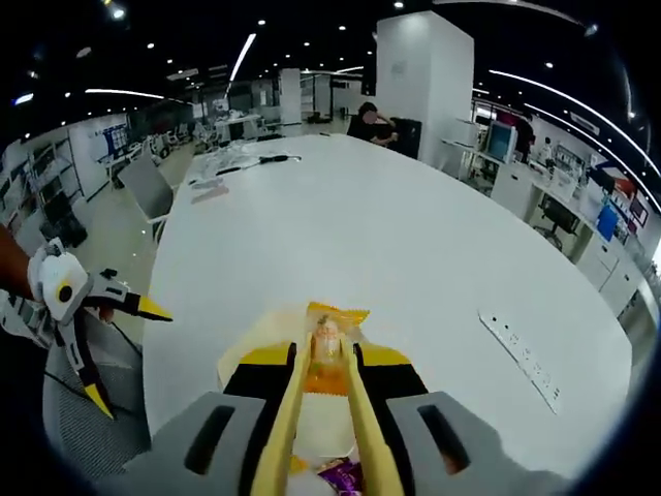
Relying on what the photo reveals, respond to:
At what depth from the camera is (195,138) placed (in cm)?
492.7

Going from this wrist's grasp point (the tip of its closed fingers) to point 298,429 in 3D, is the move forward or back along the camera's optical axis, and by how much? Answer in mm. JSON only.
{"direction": "forward", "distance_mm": 67}

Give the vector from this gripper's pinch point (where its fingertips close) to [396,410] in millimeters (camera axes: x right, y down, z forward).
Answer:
(10, -6, -76)

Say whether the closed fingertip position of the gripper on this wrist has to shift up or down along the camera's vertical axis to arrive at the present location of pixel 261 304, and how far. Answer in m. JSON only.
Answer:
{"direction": "down", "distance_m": 0.038}

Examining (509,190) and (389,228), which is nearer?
(389,228)

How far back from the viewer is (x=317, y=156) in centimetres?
104.2

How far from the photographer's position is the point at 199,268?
0.413 meters

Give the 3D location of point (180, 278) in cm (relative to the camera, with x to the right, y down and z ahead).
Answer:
(-31.3, 6.3, 38.6)

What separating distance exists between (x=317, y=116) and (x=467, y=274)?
6.736 m

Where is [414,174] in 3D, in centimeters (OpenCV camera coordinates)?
(38.7, -33.3, 87.5)

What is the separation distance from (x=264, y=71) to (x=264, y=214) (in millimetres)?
6729

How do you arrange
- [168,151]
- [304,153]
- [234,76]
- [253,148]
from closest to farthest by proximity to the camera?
[304,153]
[253,148]
[234,76]
[168,151]

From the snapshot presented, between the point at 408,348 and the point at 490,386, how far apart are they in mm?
160

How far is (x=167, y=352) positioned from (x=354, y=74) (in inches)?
273.11

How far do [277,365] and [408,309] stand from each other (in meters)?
0.312

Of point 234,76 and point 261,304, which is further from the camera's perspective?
point 234,76

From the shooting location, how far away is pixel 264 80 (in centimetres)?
481.0

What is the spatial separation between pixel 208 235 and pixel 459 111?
3279 millimetres

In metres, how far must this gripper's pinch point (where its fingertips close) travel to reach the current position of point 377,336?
0.205

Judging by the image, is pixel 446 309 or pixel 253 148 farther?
pixel 253 148

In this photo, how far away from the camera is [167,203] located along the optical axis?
117.3 cm

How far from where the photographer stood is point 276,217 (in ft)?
1.856

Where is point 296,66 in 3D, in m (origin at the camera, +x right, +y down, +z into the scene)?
(-0.891, -5.350, 4.699)

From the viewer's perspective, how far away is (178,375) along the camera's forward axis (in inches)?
9.11

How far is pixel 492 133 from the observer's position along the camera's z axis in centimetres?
152.6

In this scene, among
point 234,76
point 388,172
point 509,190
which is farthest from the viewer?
point 234,76

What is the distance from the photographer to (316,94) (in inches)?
209.24
